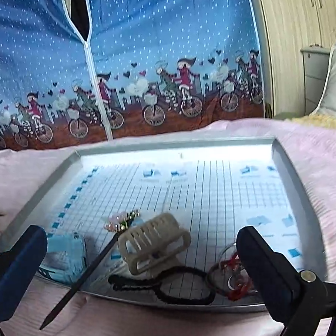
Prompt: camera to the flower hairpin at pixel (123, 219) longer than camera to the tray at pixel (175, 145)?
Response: No

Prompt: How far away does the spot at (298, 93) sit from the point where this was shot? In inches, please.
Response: I'd estimate 40.3 inches.

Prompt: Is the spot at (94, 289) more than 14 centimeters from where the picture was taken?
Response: Yes

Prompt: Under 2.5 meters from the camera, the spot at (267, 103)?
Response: Yes

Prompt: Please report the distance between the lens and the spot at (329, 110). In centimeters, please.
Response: I'd estimate 55.9 centimeters.

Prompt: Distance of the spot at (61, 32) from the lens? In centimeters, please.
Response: It's about 79.4 centimeters away.

